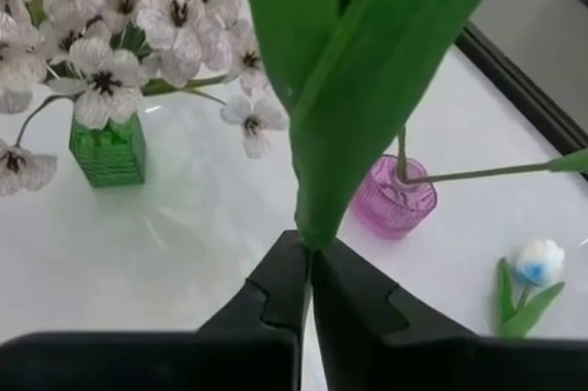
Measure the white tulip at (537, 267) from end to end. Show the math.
Actual size ≈ 4.4 cm
Opposite edges: (529, 284), (550, 242)
Size in the image = √((550 - 529)² + (284 - 242)²) = 47 px
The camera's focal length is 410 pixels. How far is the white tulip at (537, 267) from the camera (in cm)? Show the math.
Distance from the camera = focal length · actual size / size in the image = 410 · 4.4 / 47 = 38.4 cm
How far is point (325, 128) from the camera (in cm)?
7.0
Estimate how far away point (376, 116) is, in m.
0.068
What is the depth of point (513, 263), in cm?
39.6
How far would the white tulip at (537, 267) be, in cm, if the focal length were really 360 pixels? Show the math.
Distance from the camera = focal length · actual size / size in the image = 360 · 4.4 / 47 = 33.7 cm
